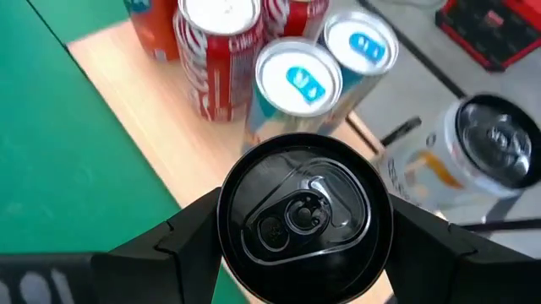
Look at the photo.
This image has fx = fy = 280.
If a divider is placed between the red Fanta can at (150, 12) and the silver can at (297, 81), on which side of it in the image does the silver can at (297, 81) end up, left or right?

Right

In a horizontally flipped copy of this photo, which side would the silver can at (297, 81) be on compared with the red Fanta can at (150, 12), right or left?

Left

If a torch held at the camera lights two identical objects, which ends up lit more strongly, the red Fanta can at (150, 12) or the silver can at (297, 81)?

The silver can

